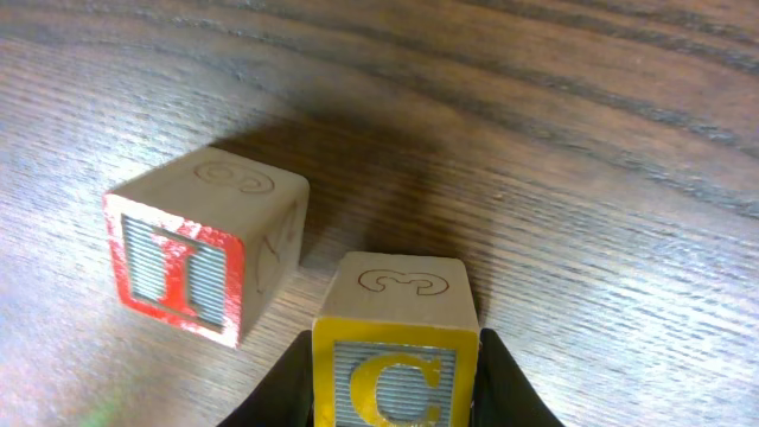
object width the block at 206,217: 42mm
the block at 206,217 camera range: 72mm
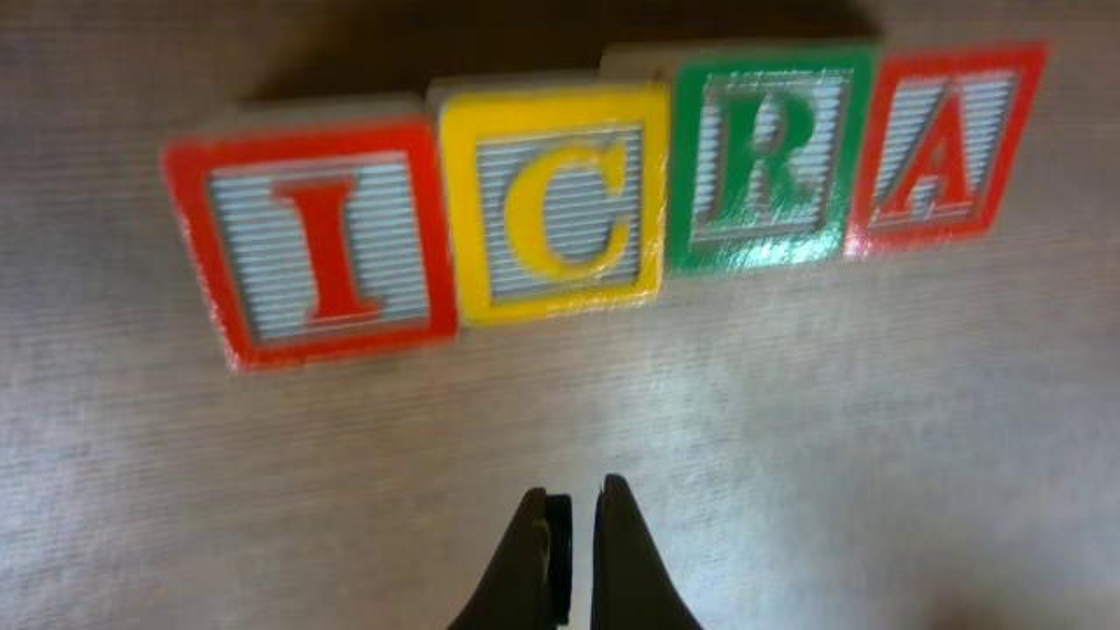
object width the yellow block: 29mm
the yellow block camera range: 72mm
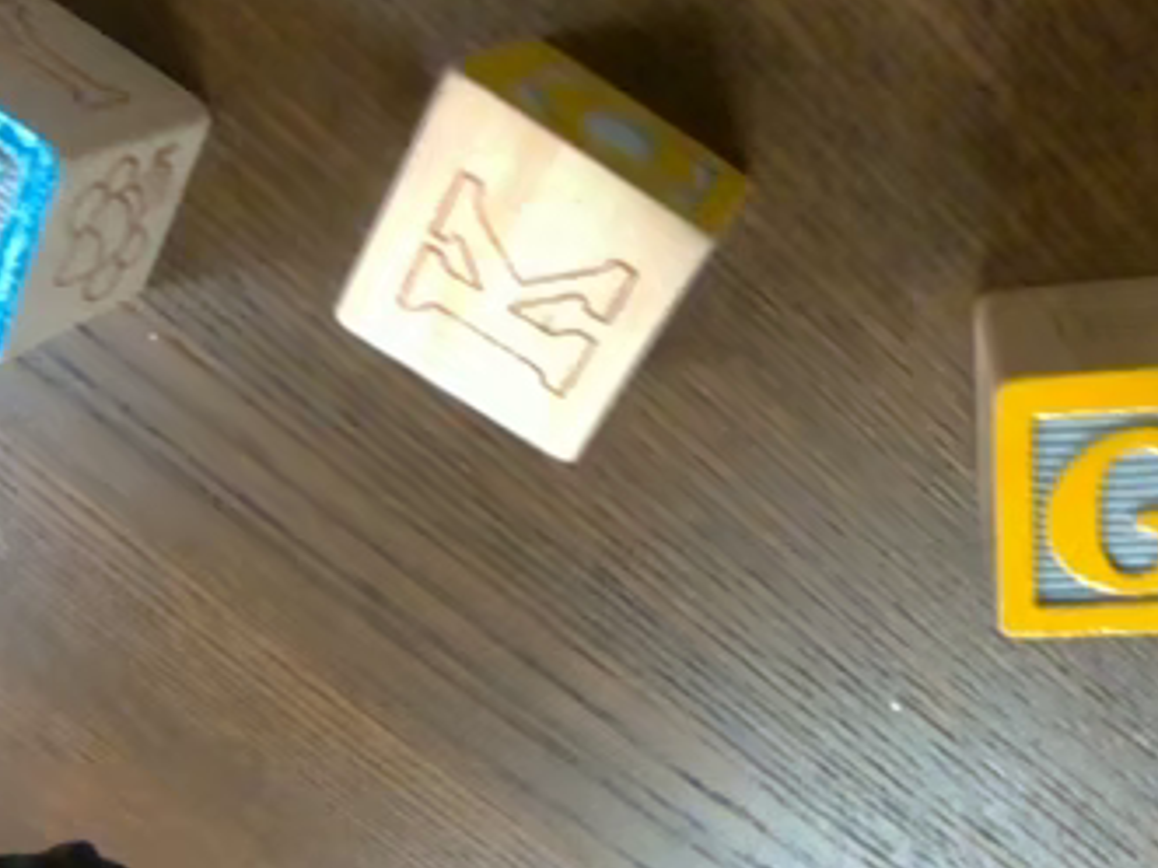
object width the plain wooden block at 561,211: 30mm
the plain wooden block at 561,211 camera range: 112mm
